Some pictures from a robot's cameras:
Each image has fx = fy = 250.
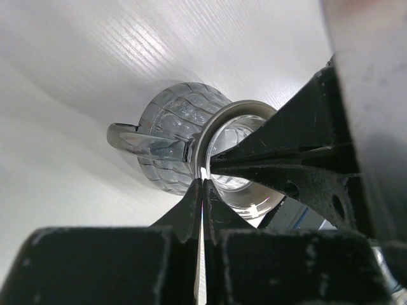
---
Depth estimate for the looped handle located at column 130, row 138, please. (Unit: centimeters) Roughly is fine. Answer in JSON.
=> {"result_cm": 17}
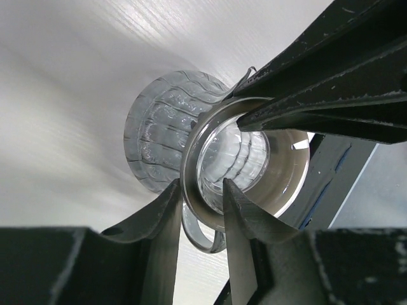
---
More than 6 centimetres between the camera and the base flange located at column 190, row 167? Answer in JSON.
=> {"result": true}
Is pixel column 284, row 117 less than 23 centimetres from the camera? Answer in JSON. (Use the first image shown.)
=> {"result": true}
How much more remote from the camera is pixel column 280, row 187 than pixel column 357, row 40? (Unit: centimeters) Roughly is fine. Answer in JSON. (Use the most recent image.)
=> {"result_cm": 6}
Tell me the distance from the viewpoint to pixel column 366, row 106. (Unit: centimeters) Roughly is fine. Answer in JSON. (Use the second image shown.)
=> {"result_cm": 10}
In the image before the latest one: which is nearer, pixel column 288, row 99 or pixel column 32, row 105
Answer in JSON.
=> {"result": "pixel column 32, row 105"}
